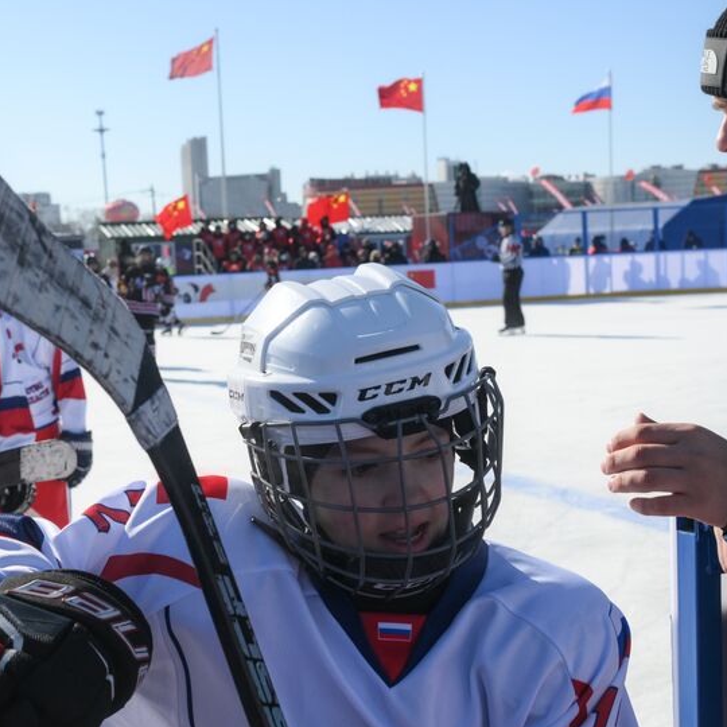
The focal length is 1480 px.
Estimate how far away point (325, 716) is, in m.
1.213
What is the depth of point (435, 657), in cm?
121.3
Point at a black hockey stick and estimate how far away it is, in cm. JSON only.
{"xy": [132, 377], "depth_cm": 102.1}
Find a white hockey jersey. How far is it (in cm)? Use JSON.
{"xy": [343, 722], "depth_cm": 121.2}
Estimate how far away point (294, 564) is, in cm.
125.5
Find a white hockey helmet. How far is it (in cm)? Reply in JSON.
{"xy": [357, 396], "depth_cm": 120.1}
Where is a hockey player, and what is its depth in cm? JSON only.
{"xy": [339, 679], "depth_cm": 120.7}
